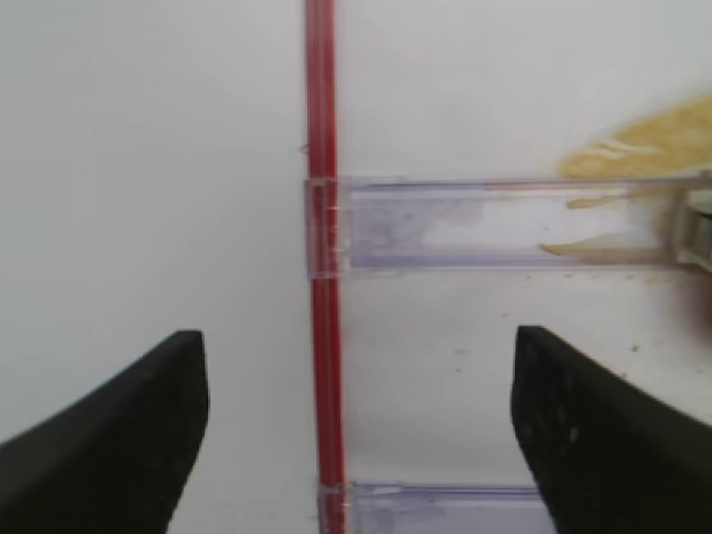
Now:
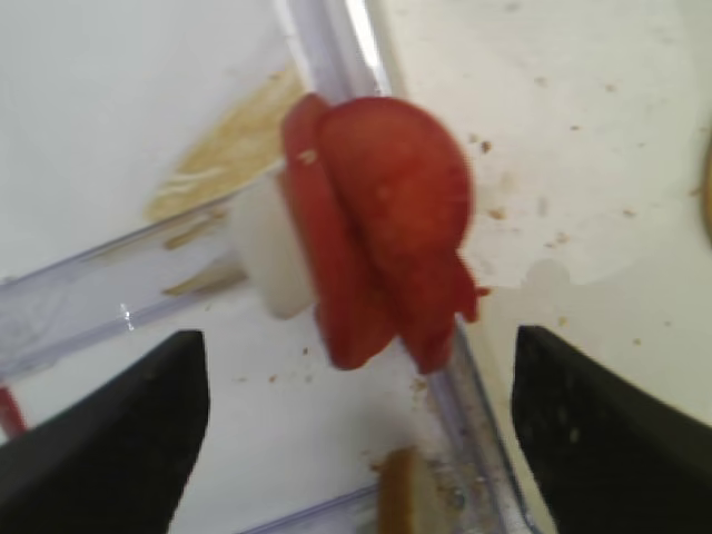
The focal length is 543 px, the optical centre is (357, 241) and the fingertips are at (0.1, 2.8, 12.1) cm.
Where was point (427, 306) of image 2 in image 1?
out of view
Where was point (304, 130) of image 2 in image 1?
out of view
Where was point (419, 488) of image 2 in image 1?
out of view
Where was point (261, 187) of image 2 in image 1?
out of view
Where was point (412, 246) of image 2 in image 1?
out of view
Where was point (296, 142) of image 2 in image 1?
out of view
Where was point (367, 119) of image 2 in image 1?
out of view
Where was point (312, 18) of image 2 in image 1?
out of view
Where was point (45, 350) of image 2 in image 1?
[396, 260]
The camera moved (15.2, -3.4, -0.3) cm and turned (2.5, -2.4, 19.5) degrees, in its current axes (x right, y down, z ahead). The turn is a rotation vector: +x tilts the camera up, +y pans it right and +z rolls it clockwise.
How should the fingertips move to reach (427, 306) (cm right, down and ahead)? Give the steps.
Match in image 1: out of view, so can't triangulate
Depth by eye: about 15.9 cm
Right of the camera = (x - centre x) * depth / focal length = (427 - 357) * 15.9 / 543 = 2.0 cm
Down from the camera = (y - centre y) * depth / focal length = (306 - 241) * 15.9 / 543 = 1.9 cm
Offset = (right, down, depth) - fingertips = (2.0, 1.9, 15.9) - (0.1, 2.8, 12.1) = (1.9, -0.9, 3.8) cm
Is that point where the fingertips would close? no
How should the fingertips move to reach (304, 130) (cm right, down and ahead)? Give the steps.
Match in image 1: out of view, so can't triangulate
Depth by eye: about 15.3 cm
Right of the camera = (x - centre x) * depth / focal length = (304 - 357) * 15.3 / 543 = -1.5 cm
Down from the camera = (y - centre y) * depth / focal length = (130 - 241) * 15.3 / 543 = -3.1 cm
Offset = (right, down, depth) - fingertips = (-1.5, -3.1, 15.3) - (0.1, 2.8, 12.1) = (-1.6, -5.9, 3.2) cm
Is that point where the fingertips would close? no
